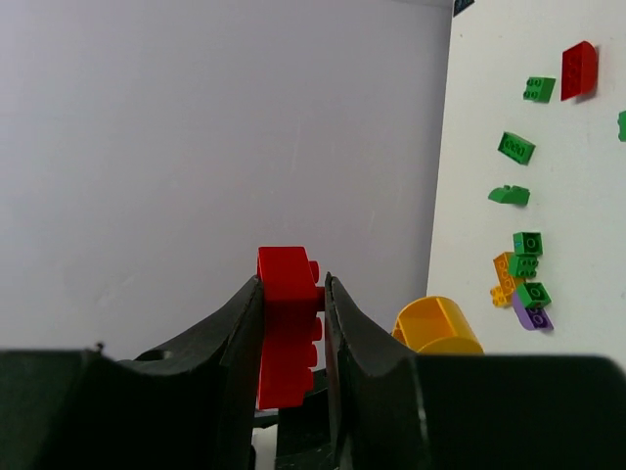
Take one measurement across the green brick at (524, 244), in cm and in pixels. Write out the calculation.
Actual size ≈ 4.1 cm
Edges: (514, 244), (542, 244)
Apparent size = 542 − 514 = 28 px
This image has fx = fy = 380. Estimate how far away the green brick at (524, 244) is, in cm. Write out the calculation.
Distance = focal length × actual size / apparent size = 380 × 4.1 / 28 = 55.6 cm
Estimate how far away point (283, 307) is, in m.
0.128
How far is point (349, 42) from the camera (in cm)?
80.7
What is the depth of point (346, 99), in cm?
82.4
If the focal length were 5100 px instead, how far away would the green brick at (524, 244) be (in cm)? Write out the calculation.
Distance = focal length × actual size / apparent size = 5100 × 4.1 / 28 = 746.8 cm
